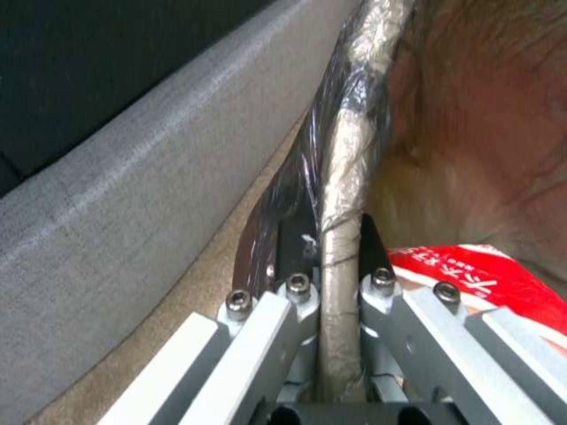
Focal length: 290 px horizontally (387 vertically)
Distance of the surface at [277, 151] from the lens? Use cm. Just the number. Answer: 50.5
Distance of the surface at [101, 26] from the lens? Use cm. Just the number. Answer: 23.3
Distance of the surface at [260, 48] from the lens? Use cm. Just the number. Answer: 36.0
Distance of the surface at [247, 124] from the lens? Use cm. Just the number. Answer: 39.4
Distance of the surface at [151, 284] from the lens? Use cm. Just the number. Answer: 35.1
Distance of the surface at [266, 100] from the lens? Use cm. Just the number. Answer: 40.9
